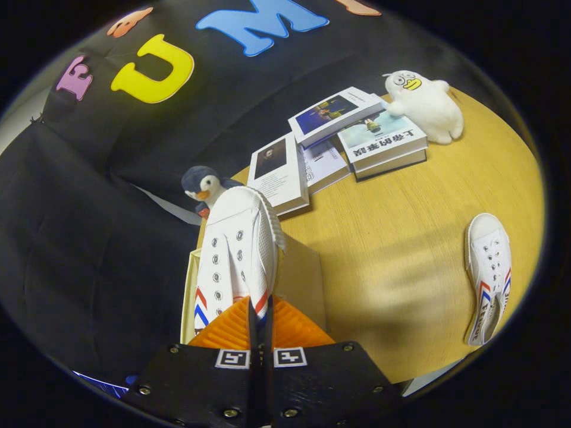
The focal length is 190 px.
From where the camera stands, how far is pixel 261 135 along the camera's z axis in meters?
0.739

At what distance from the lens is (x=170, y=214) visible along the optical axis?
3.266ft

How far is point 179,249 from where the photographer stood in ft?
3.155

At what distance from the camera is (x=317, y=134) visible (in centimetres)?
42.3

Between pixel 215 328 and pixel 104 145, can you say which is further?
pixel 104 145

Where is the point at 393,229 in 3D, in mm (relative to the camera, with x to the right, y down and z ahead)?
(195, 28, 312)

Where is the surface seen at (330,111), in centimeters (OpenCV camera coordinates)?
(12.5, -30.4, 43.4)

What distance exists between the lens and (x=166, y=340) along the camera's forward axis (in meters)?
0.645

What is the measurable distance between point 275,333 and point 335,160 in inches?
16.97

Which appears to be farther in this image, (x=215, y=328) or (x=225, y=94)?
(x=225, y=94)

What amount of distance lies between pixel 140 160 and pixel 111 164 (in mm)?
204

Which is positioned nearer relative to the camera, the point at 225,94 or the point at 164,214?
the point at 225,94

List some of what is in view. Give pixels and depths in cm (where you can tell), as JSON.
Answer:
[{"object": "penguin plush", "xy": [201, 185], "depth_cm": 46.6}, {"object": "white shoe", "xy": [238, 249]}, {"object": "wooden table", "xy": [398, 249], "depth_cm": 28.9}, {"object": "open pale storage box", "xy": [306, 267], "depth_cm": 29.9}]

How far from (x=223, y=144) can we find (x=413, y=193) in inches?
28.82

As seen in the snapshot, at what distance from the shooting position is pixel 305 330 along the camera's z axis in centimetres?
9.0

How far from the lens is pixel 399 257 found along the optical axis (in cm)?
28.1

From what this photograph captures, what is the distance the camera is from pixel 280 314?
10.9cm

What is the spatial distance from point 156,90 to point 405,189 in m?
0.866
